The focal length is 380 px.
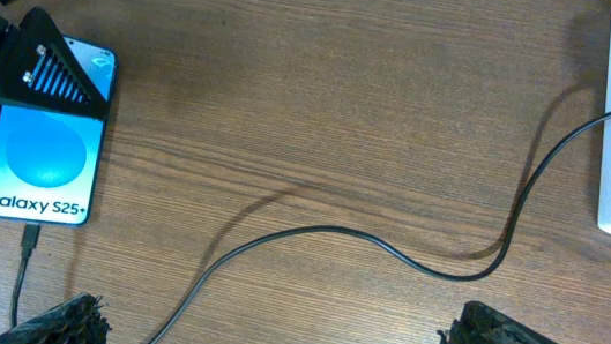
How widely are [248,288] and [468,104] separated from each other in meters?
0.24

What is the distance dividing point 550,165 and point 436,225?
11.1 cm

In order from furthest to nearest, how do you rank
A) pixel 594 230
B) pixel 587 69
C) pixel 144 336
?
1. pixel 587 69
2. pixel 594 230
3. pixel 144 336

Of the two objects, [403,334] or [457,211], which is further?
[457,211]

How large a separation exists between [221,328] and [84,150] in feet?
0.61

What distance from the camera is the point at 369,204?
1.029 feet

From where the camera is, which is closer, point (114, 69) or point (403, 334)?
point (403, 334)

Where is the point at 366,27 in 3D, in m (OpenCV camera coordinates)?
(0.055, -0.133, 0.350)

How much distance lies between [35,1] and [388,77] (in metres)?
0.35

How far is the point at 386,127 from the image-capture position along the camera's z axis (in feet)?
1.08

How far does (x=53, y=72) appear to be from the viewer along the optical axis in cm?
24.4

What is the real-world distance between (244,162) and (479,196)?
7.81 inches

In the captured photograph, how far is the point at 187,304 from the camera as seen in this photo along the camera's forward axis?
0.951 ft

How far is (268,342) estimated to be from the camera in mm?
289

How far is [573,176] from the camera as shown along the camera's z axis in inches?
12.77

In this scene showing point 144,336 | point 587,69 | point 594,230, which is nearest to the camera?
point 144,336

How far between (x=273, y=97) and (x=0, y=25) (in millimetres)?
196

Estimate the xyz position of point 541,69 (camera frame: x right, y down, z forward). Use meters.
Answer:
(0.208, -0.090, 0.345)

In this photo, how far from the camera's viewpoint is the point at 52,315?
2.91 inches

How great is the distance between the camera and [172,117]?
0.33m

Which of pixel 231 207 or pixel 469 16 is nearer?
pixel 231 207

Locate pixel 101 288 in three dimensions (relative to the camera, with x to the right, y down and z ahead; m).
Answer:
(-0.167, 0.095, 0.293)

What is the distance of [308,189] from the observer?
315mm
